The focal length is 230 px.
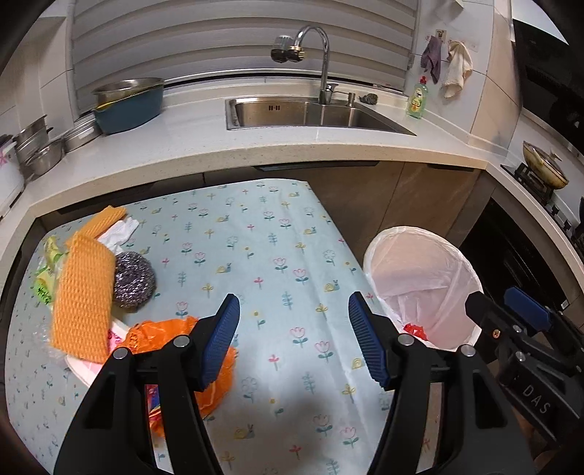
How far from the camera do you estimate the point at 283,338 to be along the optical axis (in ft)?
0.719

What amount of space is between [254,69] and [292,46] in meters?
0.337

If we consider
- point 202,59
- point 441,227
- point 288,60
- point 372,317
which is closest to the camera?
point 372,317

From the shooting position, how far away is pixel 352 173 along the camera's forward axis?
52.4 centimetres

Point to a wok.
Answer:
[544,164]

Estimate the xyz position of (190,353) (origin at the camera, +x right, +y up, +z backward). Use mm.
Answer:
(-38, -43, -69)

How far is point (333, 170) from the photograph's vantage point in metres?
0.501

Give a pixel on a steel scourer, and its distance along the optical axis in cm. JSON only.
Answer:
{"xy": [133, 279], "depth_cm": 21.2}

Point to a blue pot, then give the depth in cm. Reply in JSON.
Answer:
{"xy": [127, 102], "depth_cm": 44.4}

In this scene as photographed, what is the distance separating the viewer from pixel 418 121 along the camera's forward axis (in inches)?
31.45

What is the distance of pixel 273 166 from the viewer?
0.438m

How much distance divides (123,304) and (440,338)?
546 mm

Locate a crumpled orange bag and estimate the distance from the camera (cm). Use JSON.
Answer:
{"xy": [164, 332], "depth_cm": 17.3}

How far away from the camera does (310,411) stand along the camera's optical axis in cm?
16.5

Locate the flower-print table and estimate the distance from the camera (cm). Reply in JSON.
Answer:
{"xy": [277, 233], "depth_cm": 32.8}

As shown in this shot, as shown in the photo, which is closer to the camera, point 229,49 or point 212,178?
point 212,178

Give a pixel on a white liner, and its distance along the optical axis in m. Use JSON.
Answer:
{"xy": [420, 277], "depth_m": 0.436}

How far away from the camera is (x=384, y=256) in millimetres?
414

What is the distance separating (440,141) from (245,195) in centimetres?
69.6

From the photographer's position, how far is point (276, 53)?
0.522 meters

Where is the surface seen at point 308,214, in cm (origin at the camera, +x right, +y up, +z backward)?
(2.6, 3.8, -36.5)

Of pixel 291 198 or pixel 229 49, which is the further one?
pixel 229 49

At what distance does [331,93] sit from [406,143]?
446 mm
